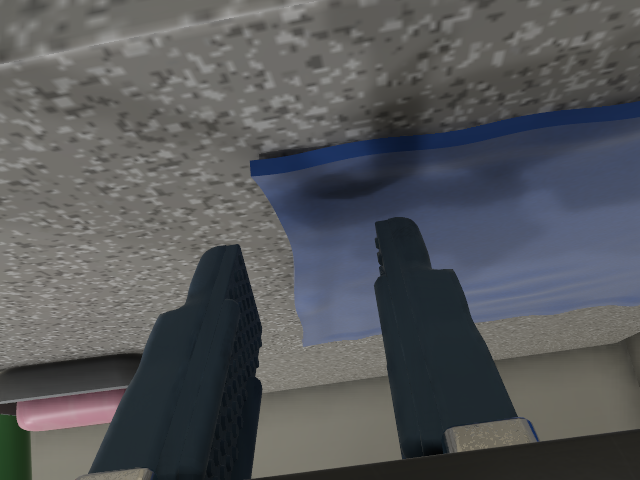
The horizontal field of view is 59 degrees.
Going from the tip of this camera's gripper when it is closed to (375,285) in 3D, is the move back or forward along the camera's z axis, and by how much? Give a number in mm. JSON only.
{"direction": "back", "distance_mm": 32}

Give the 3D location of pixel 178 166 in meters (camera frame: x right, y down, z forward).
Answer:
(-0.038, -0.020, 0.151)

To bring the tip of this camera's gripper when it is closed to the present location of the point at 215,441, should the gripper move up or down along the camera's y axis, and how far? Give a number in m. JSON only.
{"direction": "down", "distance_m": 0.025}

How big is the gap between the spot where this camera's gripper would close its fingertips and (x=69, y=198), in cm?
7.3

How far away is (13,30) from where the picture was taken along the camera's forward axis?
0.11 m

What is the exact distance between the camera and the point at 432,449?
0.259 feet

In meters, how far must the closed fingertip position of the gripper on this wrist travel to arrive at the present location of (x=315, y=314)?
0.16

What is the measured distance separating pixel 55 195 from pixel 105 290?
0.09 metres

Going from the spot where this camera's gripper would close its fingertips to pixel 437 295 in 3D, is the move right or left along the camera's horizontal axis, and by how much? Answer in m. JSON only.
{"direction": "right", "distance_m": 0.024}

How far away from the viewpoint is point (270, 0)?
103 millimetres

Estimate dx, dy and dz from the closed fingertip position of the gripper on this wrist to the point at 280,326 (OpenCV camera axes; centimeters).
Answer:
(-2.3, 4.3, 19.8)

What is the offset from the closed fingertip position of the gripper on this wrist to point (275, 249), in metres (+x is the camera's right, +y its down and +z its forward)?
(-0.016, -0.006, 0.067)

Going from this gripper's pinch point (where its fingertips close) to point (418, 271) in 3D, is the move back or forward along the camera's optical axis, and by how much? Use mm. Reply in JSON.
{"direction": "back", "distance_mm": 35}

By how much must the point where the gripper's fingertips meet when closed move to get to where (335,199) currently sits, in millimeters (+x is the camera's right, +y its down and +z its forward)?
(6, -22, 21)

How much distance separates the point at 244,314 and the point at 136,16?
71 mm

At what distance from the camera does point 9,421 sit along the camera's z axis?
535mm

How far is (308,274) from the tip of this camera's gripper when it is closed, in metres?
0.08

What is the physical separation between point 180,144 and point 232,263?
3.2cm

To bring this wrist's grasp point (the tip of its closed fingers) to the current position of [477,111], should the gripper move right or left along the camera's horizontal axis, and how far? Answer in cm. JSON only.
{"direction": "right", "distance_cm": 4.1}

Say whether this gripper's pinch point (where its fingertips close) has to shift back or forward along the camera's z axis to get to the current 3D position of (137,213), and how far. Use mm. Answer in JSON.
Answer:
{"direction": "forward", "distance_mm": 22}
